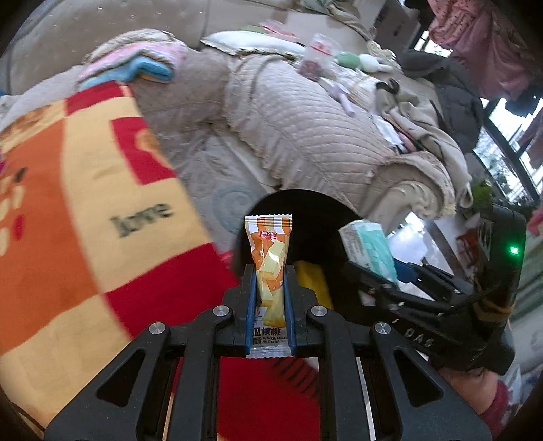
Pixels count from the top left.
Estimate depth: the spot at pixel [375, 268]. (Unit: inches) Return JSON.
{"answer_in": 6.2}
Please report the distance between the lens and the orange snack wrapper located at [270, 258]. (Unit: inches) Return JSON.
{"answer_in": 4.6}
Which one's nearer, the spot at pixel [287, 45] or the tissue pack located at [368, 248]? Return JSON.
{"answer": "tissue pack located at [368, 248]"}
Which of these is closer to the viewer: the black trash bin located at [305, 210] or the spot at pixel [321, 332]? Return JSON.
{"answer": "spot at pixel [321, 332]"}
distance camera the spot at pixel [222, 56]
(Unit: inches) Return JSON.
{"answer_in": 36.4}
From the camera, how far is the spot at pixel [98, 206]? (Unit: inches) Return JSON.
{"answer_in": 6.0}
Report the depth value at the spot at pixel [334, 157]. (Unit: inches) Return JSON.
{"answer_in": 25.1}
I want to know how far the spot at pixel [299, 106] is from the camera. (Unit: inches) Return JSON.
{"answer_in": 27.4}
